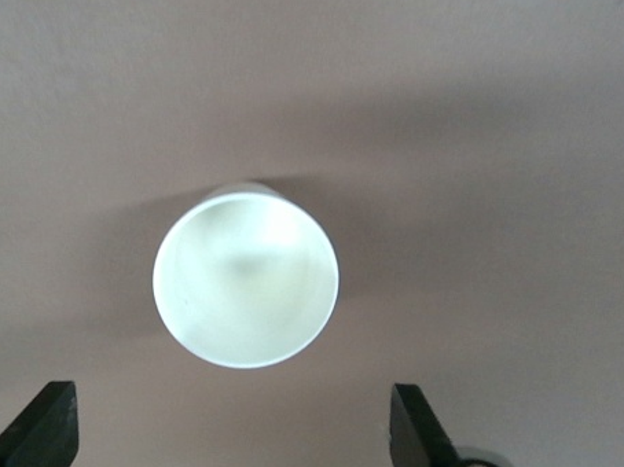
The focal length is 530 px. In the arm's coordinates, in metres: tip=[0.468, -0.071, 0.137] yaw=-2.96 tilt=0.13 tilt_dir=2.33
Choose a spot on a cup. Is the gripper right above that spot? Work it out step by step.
Cup: at (248, 276)
Spot straight below the gripper: (230, 269)
Offset right in the image ≈ 0.010 m
Offset up in the image ≈ -0.005 m
Image right, in the arm's axes = (cos(yaw), sin(yaw)) = (cos(-2.96), sin(-2.96)) = (-0.984, -0.181)
Image up, in the arm's axes = (-sin(yaw), cos(yaw)) = (0.181, -0.984)
Move = offset right × image right + offset up × image up = 0.010 × (-0.984, -0.181) + (-0.005) × (0.181, -0.984) = (-0.011, 0.003) m
Goal = tip + move = (0.468, -0.071) + (-0.011, 0.003) = (0.457, -0.068) m
Distance to move = √((-0.011)² + 0.003²) = 0.011 m
Lined up (within 0.02 m)? 0.011 < 0.02, so yes
